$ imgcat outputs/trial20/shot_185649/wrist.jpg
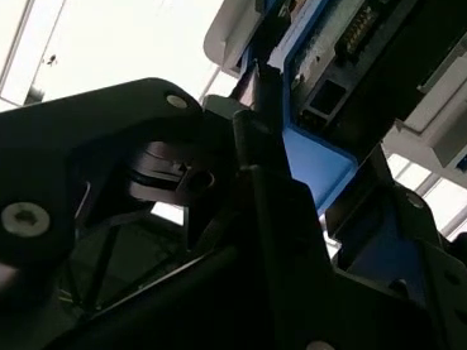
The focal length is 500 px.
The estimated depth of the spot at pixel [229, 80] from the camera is 28 centimeters.
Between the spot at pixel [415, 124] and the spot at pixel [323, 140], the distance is 18 centimeters.
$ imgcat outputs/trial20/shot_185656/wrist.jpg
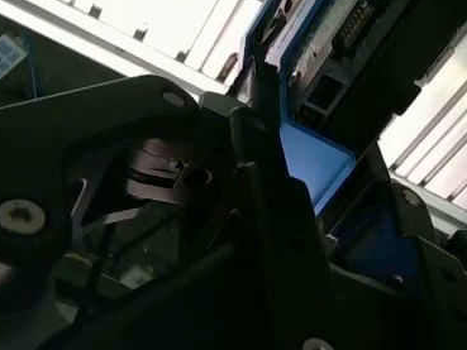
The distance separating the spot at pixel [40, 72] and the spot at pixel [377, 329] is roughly 141 centimeters.
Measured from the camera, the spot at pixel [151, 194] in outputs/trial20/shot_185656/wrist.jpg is 11 centimeters away.
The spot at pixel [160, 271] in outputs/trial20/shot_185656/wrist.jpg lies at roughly 178 centimeters from the camera.
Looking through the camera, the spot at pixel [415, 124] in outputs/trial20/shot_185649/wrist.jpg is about 28 centimeters away.
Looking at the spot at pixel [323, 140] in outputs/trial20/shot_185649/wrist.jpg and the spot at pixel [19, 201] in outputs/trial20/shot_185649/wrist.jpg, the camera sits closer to the spot at pixel [19, 201] in outputs/trial20/shot_185649/wrist.jpg.
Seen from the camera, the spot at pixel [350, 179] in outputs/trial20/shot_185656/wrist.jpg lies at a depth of 14 centimeters.
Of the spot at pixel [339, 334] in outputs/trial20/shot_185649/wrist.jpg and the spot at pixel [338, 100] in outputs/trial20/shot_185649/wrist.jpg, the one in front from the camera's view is the spot at pixel [339, 334] in outputs/trial20/shot_185649/wrist.jpg.
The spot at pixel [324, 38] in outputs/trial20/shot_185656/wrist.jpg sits 13 centimeters from the camera.
